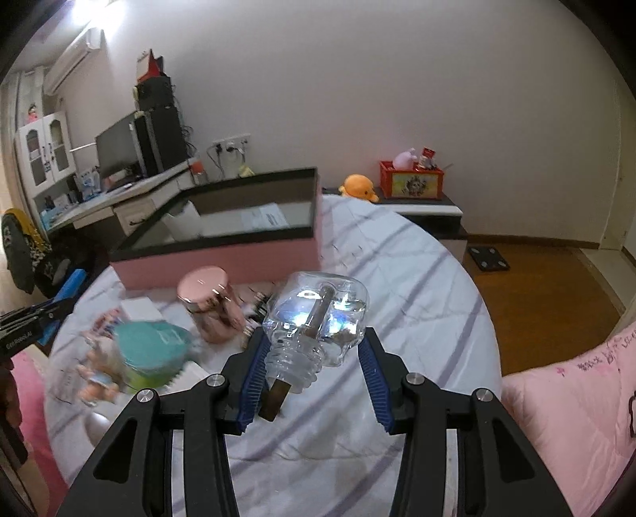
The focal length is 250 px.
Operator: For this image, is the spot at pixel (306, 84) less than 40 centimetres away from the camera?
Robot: No.
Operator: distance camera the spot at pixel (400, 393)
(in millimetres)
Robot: 71
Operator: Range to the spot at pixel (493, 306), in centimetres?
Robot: 103.3
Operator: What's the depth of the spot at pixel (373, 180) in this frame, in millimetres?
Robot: 1343
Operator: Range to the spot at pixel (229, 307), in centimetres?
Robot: 19.0
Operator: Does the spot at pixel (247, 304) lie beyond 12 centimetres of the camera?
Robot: Yes.
